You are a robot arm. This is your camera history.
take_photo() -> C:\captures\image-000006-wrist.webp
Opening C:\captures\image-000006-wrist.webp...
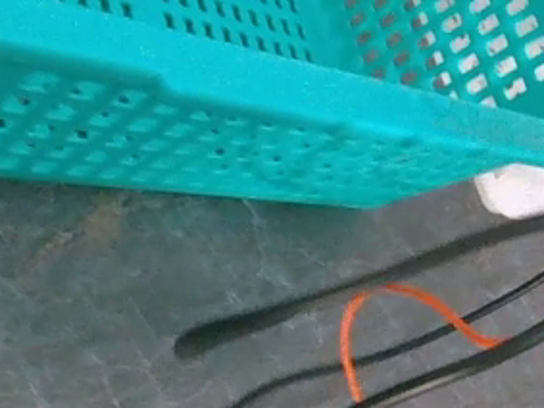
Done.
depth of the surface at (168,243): 10.2 in
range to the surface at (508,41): 11.9 in
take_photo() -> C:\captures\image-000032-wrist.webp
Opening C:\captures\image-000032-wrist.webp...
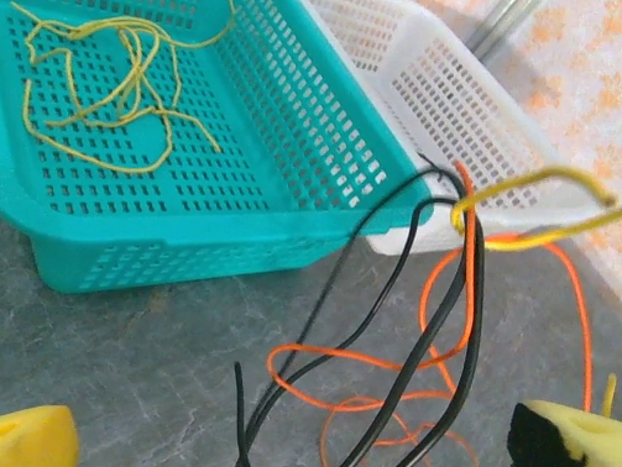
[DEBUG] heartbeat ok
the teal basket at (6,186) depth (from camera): 6.9 in
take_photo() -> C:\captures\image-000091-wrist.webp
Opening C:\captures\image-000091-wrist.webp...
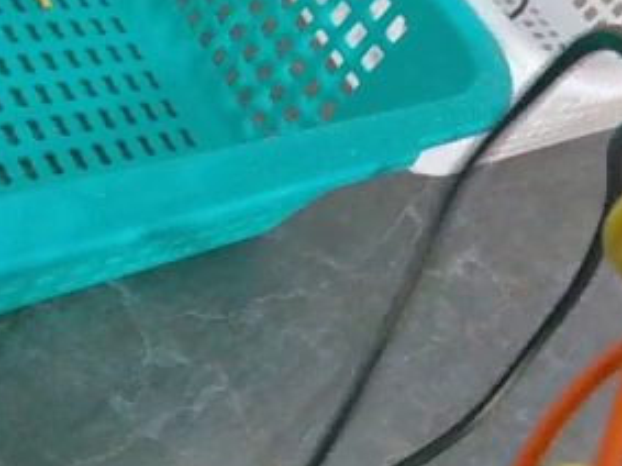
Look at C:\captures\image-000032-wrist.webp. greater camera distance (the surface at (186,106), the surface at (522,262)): The surface at (522,262)
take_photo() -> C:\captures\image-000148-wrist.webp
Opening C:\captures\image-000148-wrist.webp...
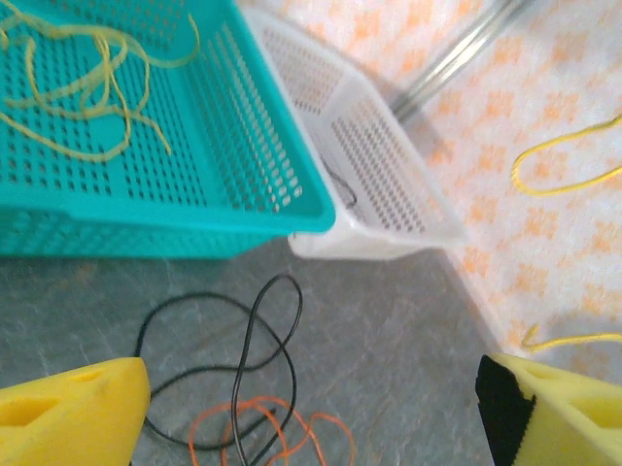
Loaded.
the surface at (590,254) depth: 22.4 in
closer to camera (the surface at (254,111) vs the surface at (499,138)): The surface at (254,111)
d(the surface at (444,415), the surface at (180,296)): 12.9 in
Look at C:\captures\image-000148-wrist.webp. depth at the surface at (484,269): 26.6 in
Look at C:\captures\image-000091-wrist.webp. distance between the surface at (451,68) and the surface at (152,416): 5.6 in
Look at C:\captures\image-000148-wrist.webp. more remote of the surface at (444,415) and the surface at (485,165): The surface at (485,165)
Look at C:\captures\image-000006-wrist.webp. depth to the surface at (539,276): 13.7 in
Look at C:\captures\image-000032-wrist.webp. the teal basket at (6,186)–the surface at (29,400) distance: 4.6 in
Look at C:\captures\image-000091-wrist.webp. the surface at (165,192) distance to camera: 7.2 in
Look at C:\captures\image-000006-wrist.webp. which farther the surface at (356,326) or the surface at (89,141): The surface at (356,326)
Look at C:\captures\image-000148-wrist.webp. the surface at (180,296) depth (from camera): 11.9 in
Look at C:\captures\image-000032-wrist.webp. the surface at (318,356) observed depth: 13.2 in
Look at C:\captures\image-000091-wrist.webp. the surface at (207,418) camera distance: 10.9 in
